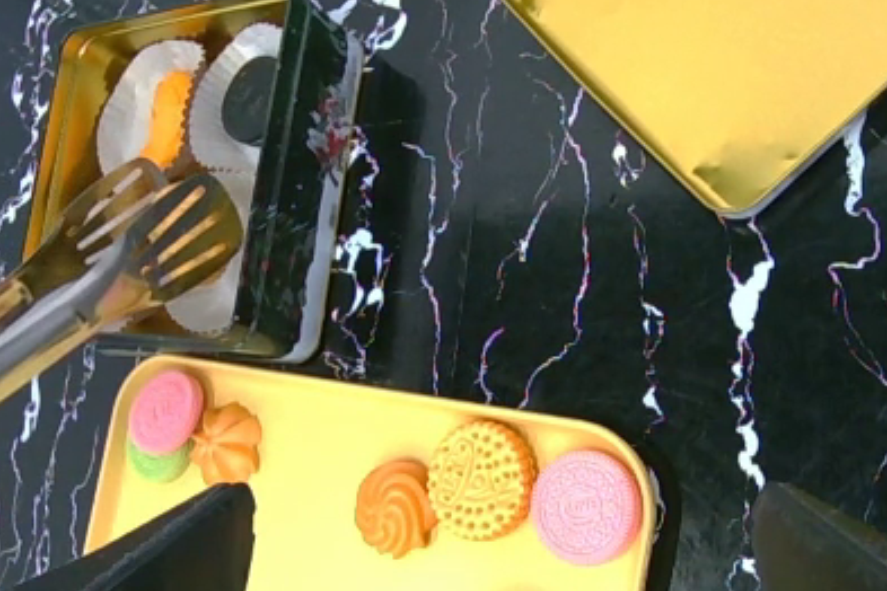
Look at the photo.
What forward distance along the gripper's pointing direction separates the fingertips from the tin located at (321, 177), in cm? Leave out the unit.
26.6

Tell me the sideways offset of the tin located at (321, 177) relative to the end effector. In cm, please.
left 8.7

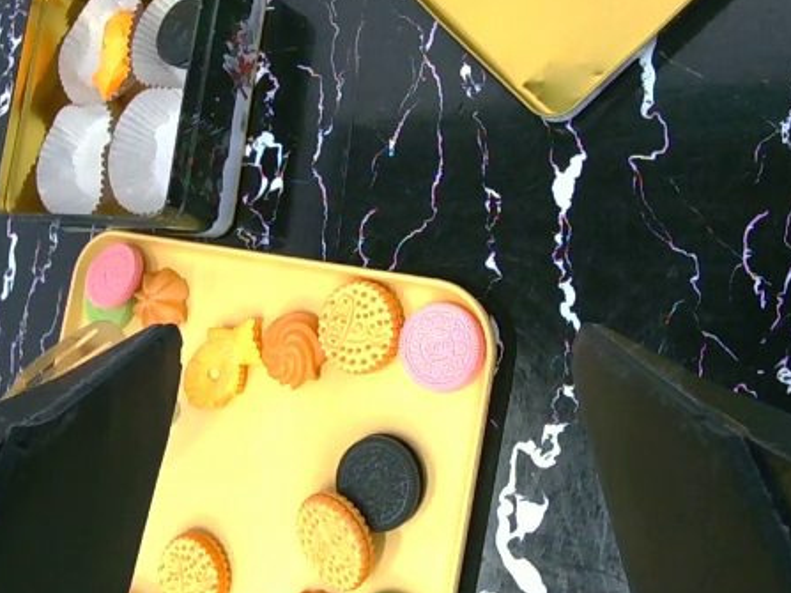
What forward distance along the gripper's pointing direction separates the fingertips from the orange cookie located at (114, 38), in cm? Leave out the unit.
34.2

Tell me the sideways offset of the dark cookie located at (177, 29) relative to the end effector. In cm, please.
left 13.1

